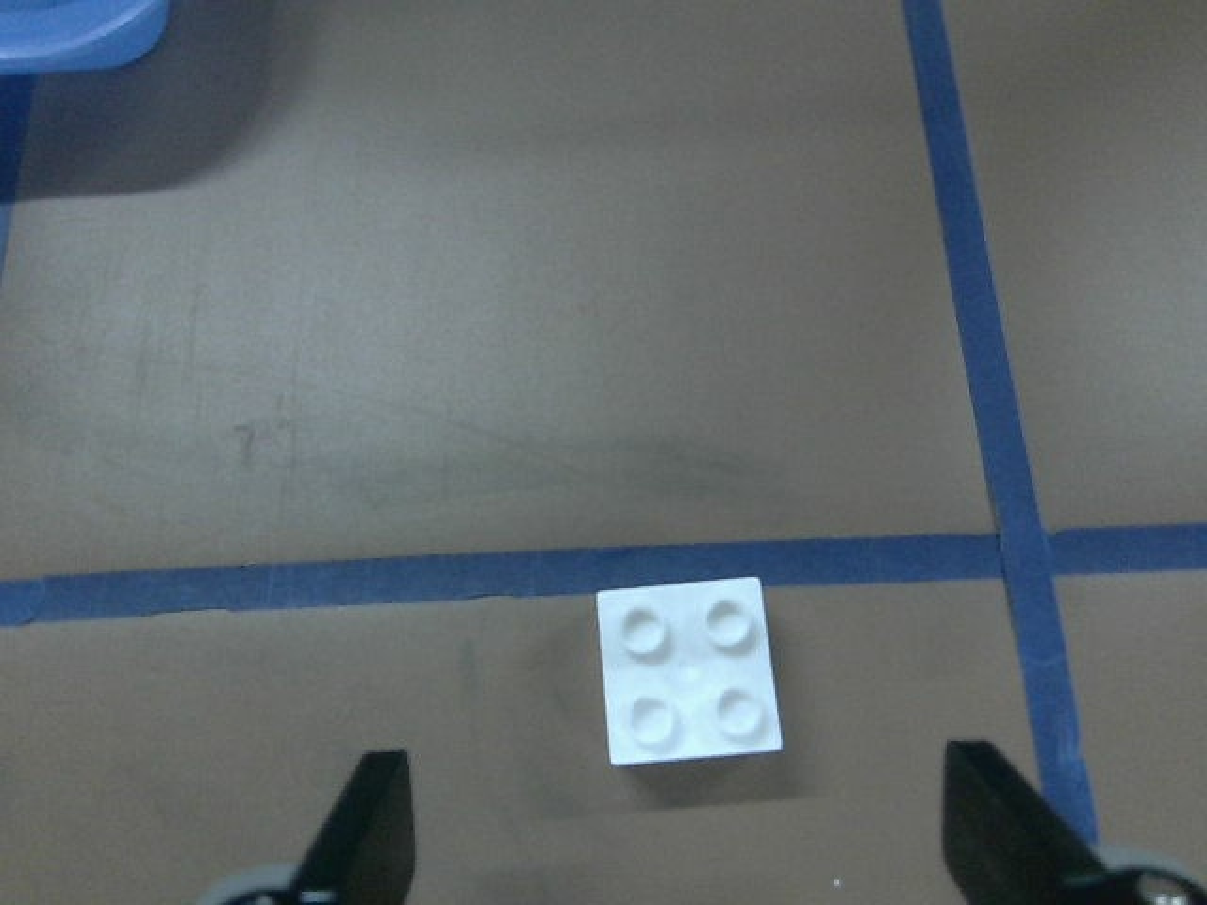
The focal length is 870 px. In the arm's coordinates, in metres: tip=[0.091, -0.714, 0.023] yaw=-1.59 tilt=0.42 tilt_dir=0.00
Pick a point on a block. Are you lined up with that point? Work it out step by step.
Block: at (689, 668)
Going straight down, the gripper lands at: (669, 771)
Error right in the image ≈ 0.004 m
Error up in the image ≈ 0.019 m
Image right, in the arm's axes = (cos(yaw), sin(yaw)) = (cos(-1.59), sin(-1.59)) = (-0.019, -1.000)
Image up, in the arm's axes = (-sin(yaw), cos(yaw)) = (1.000, -0.019)
Move = error right · image right + error up · image up = 0.004 · (-0.019, -1.000) + 0.019 · (1.000, -0.019) = (0.019, -0.004) m
Target = tip + move = (0.091, -0.714) + (0.019, -0.004) = (0.110, -0.718) m
Length of the move = √(0.019² + (-0.004)²) = 0.019 m
Lined up (within 0.02 m)? 0.019 < 0.02, so yes
